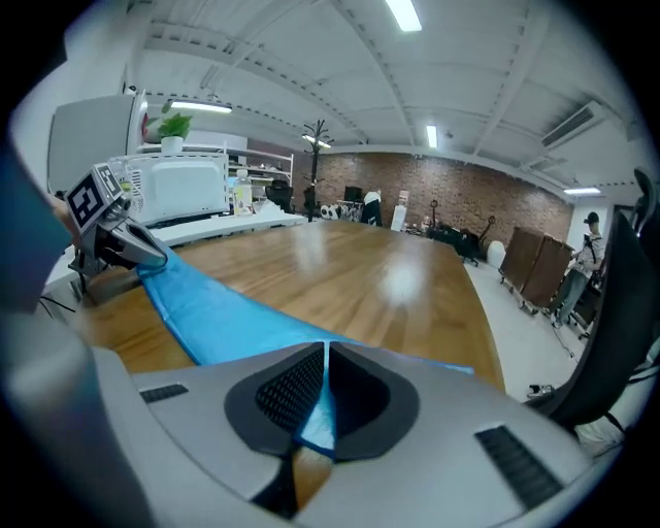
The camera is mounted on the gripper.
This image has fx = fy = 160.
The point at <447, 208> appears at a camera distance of 3.37m.
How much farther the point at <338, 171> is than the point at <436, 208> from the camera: 1.27m.
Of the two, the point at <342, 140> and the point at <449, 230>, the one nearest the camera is the point at <449, 230>.
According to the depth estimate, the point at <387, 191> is 4.14m from the camera.
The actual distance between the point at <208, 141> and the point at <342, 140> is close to 3.78m.
